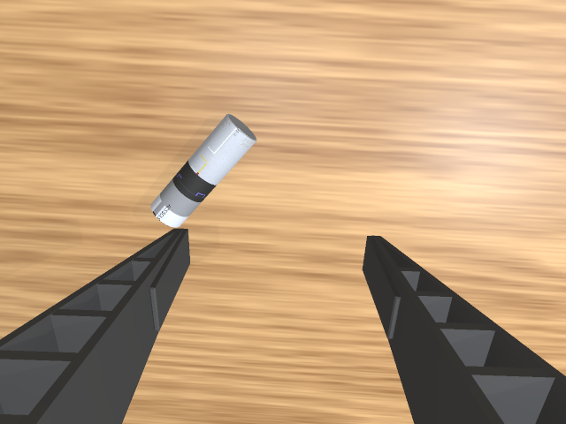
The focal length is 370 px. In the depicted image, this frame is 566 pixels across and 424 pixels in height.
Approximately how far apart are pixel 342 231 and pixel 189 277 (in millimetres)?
106

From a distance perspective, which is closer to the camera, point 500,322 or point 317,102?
point 317,102

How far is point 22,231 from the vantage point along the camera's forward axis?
239mm

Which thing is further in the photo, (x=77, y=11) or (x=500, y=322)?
(x=500, y=322)

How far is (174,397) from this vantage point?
0.29 metres

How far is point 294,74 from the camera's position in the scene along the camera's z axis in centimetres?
19.9

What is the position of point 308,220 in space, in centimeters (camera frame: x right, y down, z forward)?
(1.6, 0.5, 23.0)

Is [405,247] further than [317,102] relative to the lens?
Yes

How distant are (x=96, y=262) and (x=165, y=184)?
0.08m

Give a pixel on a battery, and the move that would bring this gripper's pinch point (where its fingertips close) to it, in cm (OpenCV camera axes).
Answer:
(203, 171), offset (-4.0, -3.6, 5.1)

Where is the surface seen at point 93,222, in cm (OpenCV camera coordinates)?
(-12.0, 0.6, 23.5)

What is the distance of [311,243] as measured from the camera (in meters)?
0.24

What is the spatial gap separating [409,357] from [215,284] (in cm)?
16.9

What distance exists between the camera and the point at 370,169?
21.7 cm

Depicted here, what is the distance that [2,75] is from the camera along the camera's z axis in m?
0.20

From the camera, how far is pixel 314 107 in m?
0.20

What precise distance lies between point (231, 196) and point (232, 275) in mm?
55

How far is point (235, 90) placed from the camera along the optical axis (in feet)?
0.67
